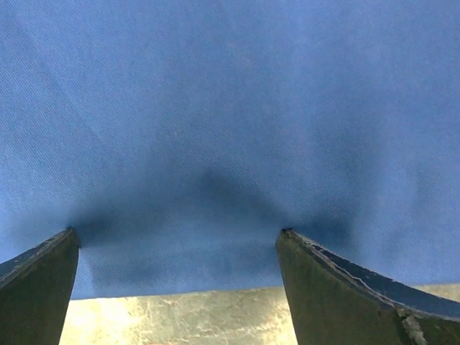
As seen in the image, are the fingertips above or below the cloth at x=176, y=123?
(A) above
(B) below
(B)
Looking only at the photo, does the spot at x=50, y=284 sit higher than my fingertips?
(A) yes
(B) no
(B)
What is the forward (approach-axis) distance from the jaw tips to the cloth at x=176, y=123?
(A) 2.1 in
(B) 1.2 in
(B)
